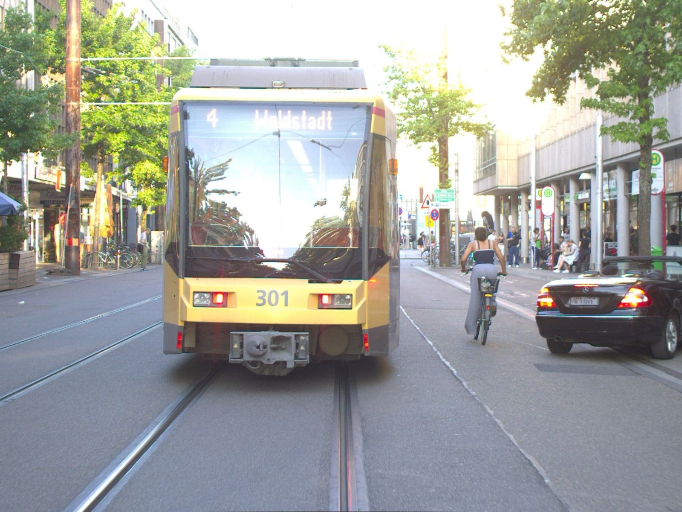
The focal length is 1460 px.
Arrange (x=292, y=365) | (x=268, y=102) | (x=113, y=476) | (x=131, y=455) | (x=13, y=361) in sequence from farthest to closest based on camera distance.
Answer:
1. (x=13, y=361)
2. (x=268, y=102)
3. (x=292, y=365)
4. (x=131, y=455)
5. (x=113, y=476)

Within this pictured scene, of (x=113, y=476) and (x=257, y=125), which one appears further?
(x=257, y=125)

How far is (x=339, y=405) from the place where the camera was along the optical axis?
516 inches

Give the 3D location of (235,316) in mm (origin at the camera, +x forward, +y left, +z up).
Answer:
(13695, 993, -563)

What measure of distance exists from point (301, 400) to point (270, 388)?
97 centimetres

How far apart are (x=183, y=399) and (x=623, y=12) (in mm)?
14501

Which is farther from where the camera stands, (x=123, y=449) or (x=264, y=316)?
(x=264, y=316)

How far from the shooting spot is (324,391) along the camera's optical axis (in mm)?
14140

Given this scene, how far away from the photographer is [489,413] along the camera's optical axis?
42.1ft

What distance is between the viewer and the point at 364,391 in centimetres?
1429

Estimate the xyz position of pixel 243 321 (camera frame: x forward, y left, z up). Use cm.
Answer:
(1368, 91, -61)

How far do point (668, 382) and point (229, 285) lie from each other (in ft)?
18.4

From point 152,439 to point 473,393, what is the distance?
4391mm

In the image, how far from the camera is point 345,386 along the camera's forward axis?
1454 centimetres

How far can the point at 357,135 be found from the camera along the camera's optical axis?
14.4 m

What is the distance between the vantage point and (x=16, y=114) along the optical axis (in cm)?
4272

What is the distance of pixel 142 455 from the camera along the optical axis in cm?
1024

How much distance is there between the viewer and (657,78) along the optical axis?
84.2 feet

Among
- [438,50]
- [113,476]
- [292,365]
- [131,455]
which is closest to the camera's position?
[113,476]

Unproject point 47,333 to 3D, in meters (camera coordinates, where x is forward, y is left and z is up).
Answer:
(22.48, 4.52, -1.18)

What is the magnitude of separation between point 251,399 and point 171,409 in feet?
3.16

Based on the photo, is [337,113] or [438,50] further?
[438,50]

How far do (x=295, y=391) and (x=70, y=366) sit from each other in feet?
12.1
